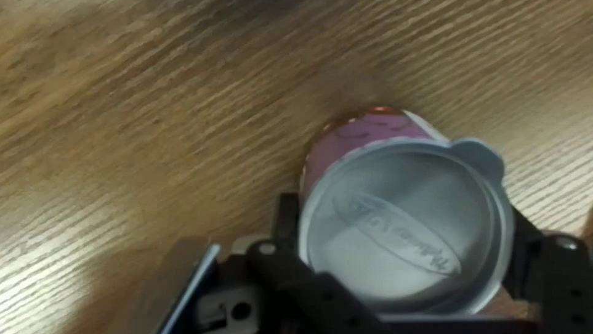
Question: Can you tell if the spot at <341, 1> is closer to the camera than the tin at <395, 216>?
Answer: No.

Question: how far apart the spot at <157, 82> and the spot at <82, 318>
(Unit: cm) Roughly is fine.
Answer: 12

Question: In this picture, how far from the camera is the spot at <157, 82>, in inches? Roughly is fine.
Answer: 7

